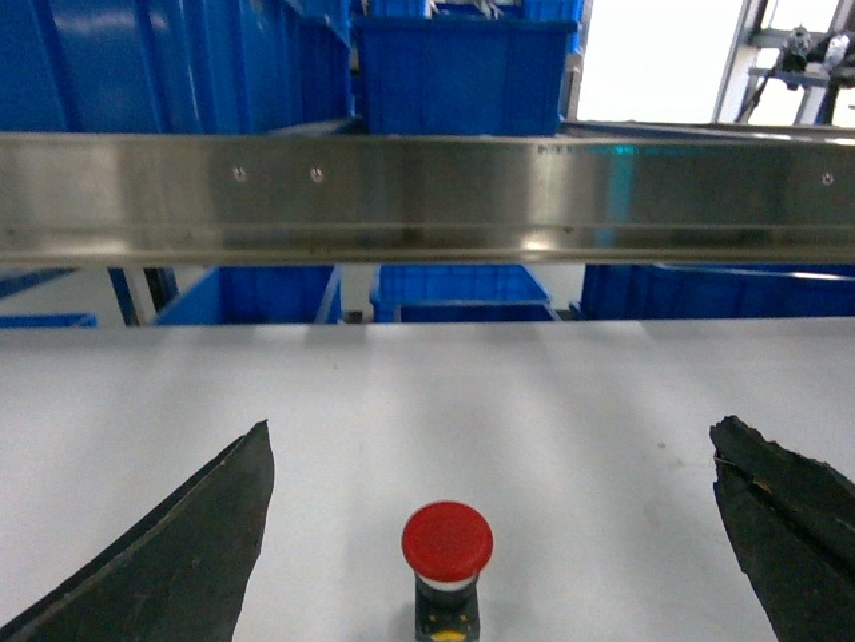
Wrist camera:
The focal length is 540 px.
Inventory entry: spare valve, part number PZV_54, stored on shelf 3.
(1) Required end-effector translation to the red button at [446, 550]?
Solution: Left by 0.6 centimeters, then down by 12.1 centimeters, then forward by 7.2 centimeters.
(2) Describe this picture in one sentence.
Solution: A small object with a round red top and a black lower part sits between two dark gripper fingers on a pale surface, with a metal beam and blue plastic bins behind it.
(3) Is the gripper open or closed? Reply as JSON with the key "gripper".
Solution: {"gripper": "open"}
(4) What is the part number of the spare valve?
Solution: The spare valve's part number is PZV_54.
